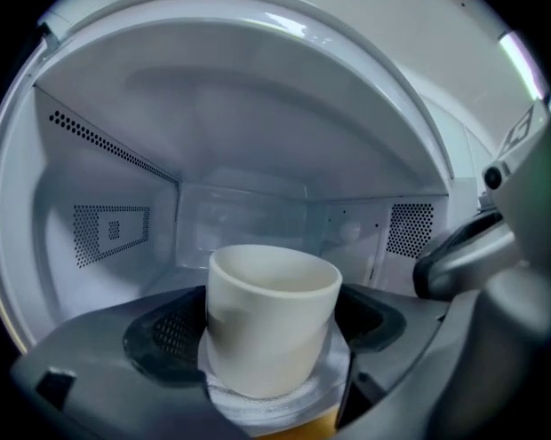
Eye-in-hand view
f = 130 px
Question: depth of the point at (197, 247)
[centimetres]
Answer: It's roughly 26.7 centimetres from the lens.

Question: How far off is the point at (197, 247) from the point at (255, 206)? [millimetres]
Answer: Best guess: 157 millimetres.

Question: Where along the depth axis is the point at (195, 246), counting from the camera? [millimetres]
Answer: Roughly 265 millimetres from the viewpoint.

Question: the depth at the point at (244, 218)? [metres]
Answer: Looks like 0.291 metres.

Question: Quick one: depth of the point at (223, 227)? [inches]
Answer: Depth: 11.1 inches.

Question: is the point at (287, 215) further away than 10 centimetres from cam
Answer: Yes.

